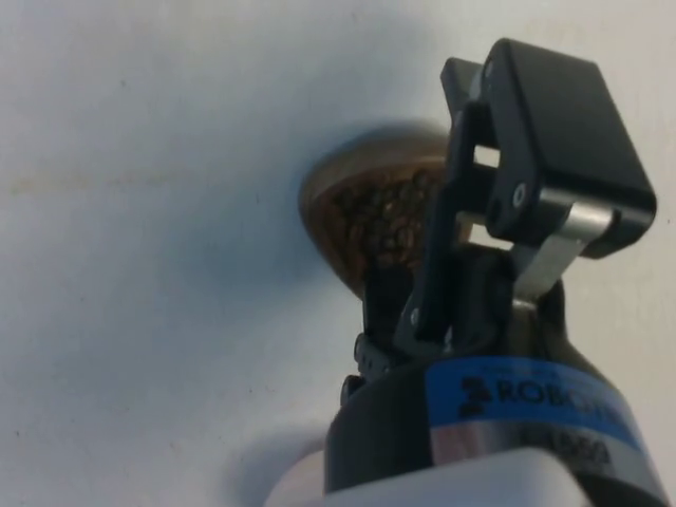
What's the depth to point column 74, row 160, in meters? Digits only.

0.261

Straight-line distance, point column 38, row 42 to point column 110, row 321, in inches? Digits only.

5.4

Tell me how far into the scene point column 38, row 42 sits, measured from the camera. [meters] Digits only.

0.231

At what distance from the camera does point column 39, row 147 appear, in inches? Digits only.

10.1

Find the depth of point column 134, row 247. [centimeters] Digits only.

29.2

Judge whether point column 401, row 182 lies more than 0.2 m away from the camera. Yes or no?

yes

